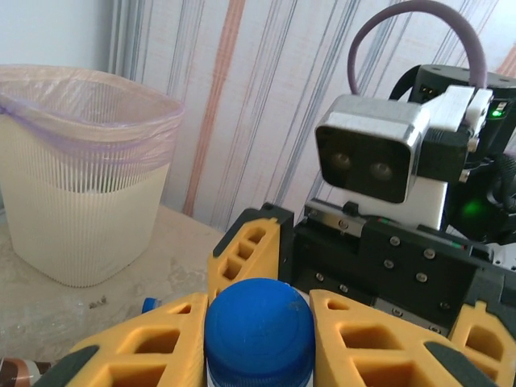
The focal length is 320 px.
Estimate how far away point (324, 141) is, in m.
0.141
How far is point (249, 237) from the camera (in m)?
0.172
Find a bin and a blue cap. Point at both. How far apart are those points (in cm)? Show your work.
Bin: pixel (89, 136), depth: about 39.5 cm
Blue cap: pixel (259, 328), depth: about 8.0 cm
Gap across the image: about 23.5 cm
Depth gap = 39.5 - 8.0 = 31.5 cm
Distance = sqrt(gap across the image^2 + depth gap^2) = sqrt(23.5^2 + 31.5^2) = 39.3 cm
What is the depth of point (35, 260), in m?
0.525
